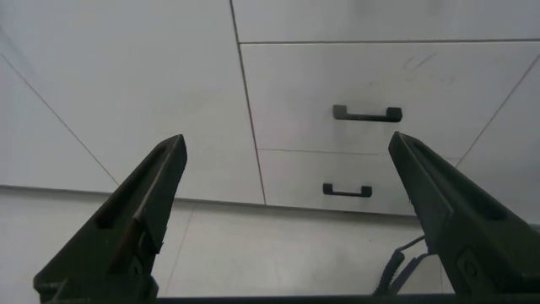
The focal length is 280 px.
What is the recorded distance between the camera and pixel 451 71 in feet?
1.196

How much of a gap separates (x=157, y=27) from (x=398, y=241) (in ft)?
2.387

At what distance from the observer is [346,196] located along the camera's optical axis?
587 mm

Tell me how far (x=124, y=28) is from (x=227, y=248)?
56.1 cm

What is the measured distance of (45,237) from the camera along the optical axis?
0.783 meters

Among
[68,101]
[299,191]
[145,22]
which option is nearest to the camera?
[145,22]

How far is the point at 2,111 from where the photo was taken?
0.535m

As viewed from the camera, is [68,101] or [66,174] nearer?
[68,101]

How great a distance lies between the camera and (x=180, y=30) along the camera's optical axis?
36.1cm

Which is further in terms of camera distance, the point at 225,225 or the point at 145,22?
the point at 225,225

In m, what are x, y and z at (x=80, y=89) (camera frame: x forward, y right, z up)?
(0.463, -0.319, 0.113)

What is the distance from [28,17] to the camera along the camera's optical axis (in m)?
0.369

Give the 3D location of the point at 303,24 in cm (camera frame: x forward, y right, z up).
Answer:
(33.8, 4.0, 16.1)

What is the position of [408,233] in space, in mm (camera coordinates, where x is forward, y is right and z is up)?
(745, 373, -208)

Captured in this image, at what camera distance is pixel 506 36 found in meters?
0.323

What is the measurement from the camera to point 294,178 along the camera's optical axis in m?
0.597

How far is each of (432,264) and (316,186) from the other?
1.235ft

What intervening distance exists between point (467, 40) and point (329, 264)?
56.1 cm

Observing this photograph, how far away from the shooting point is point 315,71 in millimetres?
387

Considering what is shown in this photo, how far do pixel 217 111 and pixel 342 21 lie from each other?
0.778 ft

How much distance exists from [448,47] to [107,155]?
0.655m

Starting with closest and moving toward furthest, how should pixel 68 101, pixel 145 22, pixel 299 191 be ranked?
pixel 145 22
pixel 68 101
pixel 299 191
